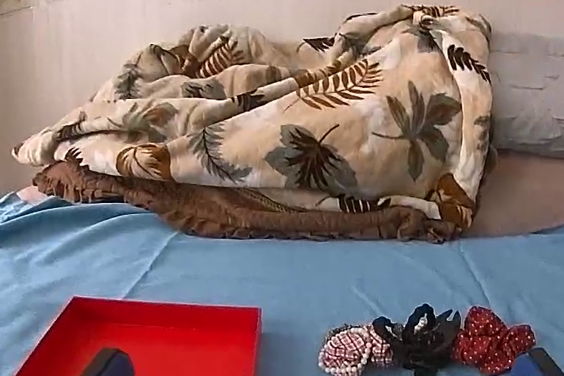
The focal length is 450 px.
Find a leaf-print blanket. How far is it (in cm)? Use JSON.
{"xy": [299, 119], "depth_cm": 72.3}
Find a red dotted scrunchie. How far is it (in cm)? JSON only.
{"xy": [491, 343], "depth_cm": 45.3}
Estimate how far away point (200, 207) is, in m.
0.772
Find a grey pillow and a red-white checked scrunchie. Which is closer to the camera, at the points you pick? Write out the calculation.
Grey pillow: at (563, 103), depth ≈ 74.2 cm
Red-white checked scrunchie: at (349, 352), depth ≈ 43.9 cm
Comparison: 43.9 < 74.2
Closer: red-white checked scrunchie
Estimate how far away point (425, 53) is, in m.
0.781
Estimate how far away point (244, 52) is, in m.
0.917
